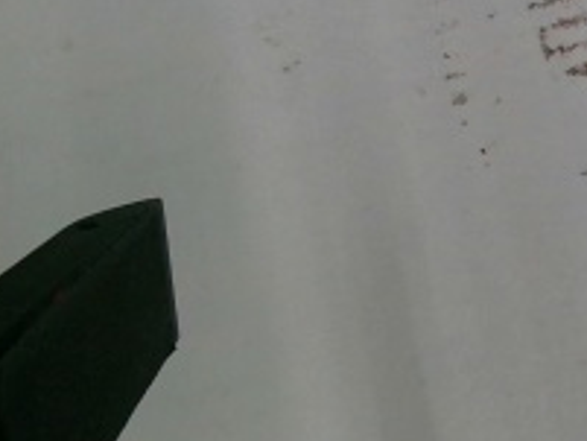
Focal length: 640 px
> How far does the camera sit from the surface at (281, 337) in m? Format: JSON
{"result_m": 0.232}
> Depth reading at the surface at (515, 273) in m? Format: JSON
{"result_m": 0.226}
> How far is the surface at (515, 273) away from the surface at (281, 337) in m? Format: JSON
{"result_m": 0.088}
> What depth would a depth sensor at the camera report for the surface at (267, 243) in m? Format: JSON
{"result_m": 0.239}
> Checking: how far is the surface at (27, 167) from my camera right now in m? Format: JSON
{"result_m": 0.253}
